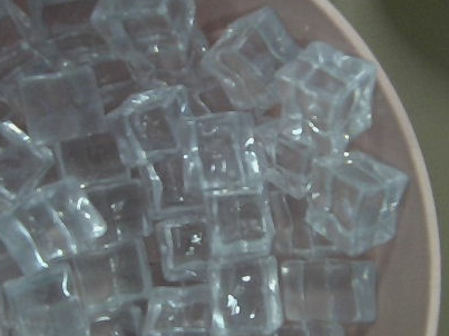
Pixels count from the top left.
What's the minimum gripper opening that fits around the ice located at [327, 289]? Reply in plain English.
Around 2.1 centimetres across.
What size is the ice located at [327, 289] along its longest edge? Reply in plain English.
Probably 3.1 centimetres.
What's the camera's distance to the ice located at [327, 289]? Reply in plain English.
17.6 centimetres, roughly.
